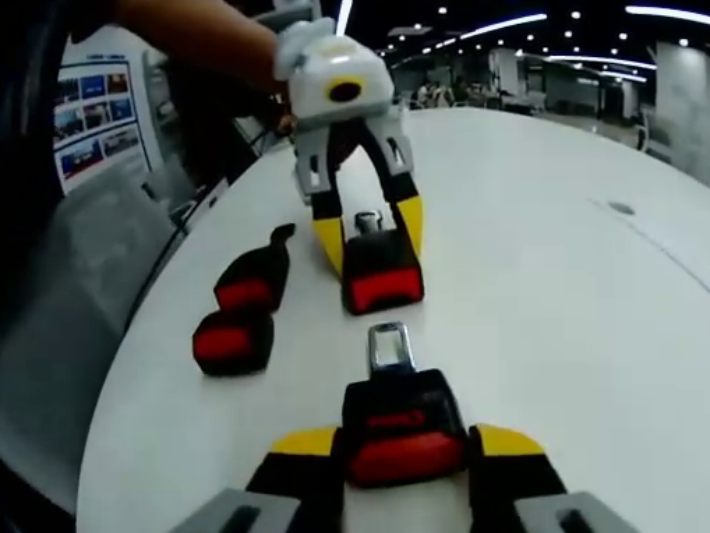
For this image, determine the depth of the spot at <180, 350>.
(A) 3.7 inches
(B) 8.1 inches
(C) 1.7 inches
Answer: B
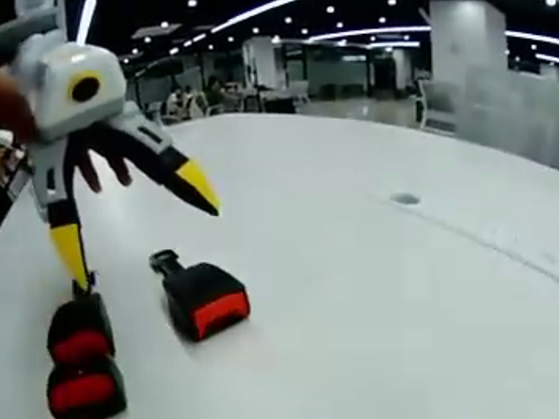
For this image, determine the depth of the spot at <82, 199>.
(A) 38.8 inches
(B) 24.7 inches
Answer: B
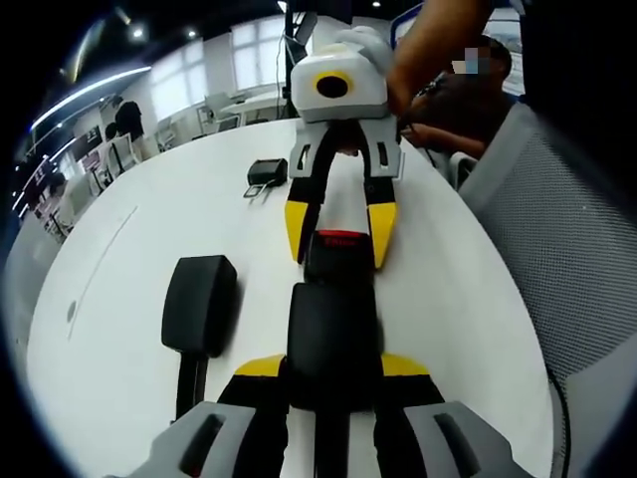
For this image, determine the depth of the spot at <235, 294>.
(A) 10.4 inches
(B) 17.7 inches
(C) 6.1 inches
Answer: C
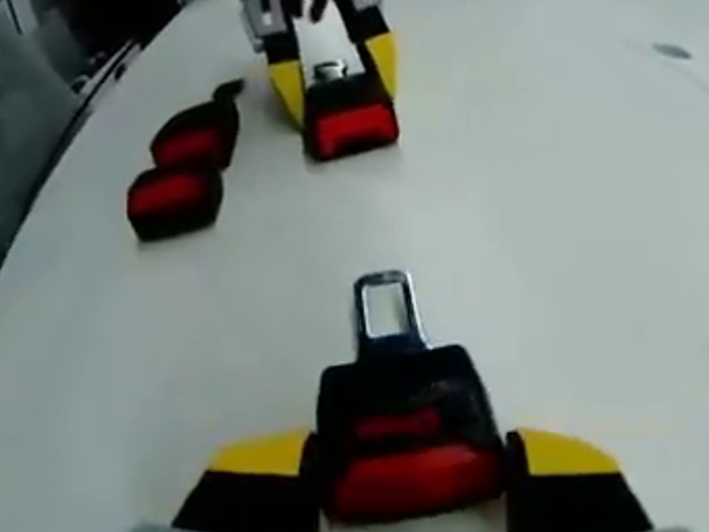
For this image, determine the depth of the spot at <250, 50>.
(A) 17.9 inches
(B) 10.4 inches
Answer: A
